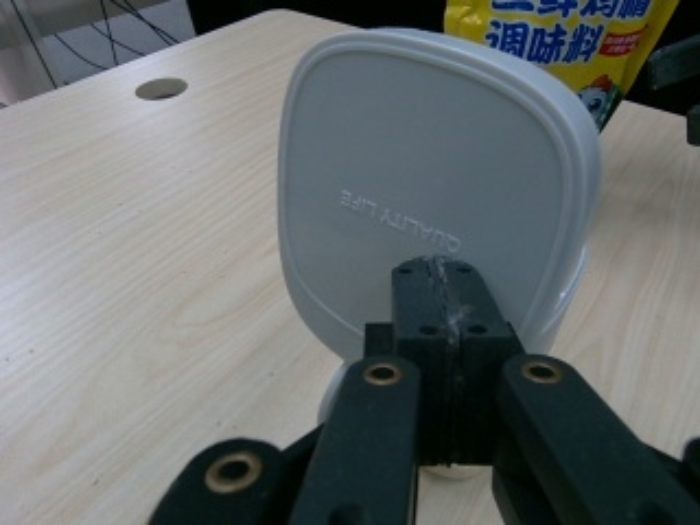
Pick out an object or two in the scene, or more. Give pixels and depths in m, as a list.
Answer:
- lid (434, 154): 0.099 m

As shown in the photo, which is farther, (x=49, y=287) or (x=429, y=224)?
(x=49, y=287)

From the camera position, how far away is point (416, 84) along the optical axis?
0.309 feet

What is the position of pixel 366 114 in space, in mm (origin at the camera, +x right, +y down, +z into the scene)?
(4, -33, 107)

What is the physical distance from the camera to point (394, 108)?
10.0 cm

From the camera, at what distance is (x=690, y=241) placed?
0.972ft

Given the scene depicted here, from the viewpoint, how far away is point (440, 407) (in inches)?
3.18

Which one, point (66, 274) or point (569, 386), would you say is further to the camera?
point (66, 274)

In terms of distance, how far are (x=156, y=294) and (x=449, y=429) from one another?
0.250 meters

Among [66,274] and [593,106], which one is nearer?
[593,106]

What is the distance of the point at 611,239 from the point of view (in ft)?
0.997

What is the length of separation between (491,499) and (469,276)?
0.146 meters

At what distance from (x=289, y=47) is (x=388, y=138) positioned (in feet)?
1.674

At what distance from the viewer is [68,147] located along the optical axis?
1.357 feet

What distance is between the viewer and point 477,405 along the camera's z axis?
0.080 meters

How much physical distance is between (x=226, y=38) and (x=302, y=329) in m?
0.451

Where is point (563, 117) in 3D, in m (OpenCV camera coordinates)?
(0.038, -0.026, 0.081)

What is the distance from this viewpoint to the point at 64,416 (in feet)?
0.790
